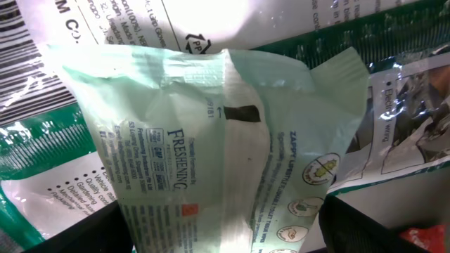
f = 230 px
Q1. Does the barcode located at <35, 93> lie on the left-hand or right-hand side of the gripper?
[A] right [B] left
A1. [B]

